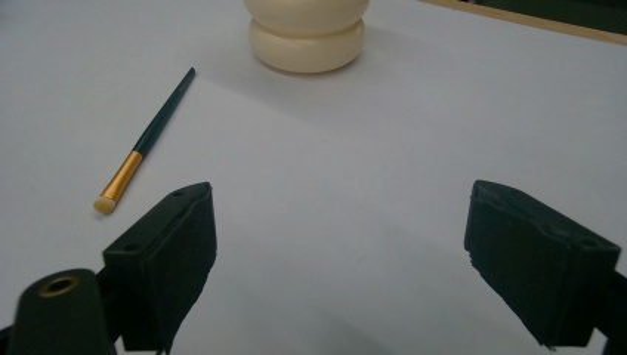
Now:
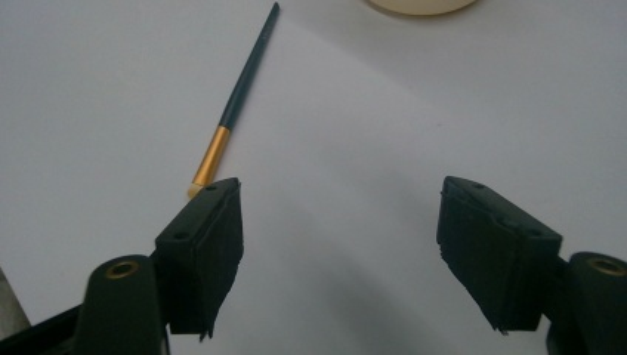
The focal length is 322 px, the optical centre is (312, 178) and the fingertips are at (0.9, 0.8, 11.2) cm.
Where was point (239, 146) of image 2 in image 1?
[151, 169]
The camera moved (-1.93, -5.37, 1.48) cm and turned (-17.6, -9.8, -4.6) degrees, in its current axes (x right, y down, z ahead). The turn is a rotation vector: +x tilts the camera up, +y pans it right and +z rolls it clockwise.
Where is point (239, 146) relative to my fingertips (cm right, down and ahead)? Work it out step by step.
Match in image 1: (151, 169)
Lens distortion: small
Corrected for the turn = (151, 169) rotated by (17.6, 9.8, 4.6) degrees = (213, 59)
Shift in y = 59 - 146 = -87 px
Pixels from centre = 59 - 178 = -119 px
Depth = (focal length × move down - pixels from centre × move ahead) / shift = (322 × (-5.37) - (-119) × 1.48) / (-87) = (-1729.14 - (-176.12)) / (-87) = -1553.02 / (-87) = 17.9 cm
Right of the camera = (x - centre x) × depth / focal length = (239 - 312) × 17.9 / 322 = -4.1 cm
Down from the camera = (y - centre y) × depth / focal length = (146 - 178) × 17.9 / 322 = -1.8 cm
From the fingertips = (right, down, depth) - fingertips = (-4.1, -1.8, 17.9) - (0.9, 0.8, 11.2) = (-5.0, -2.6, 6.7) cm
Is that point where the fingertips would close? no
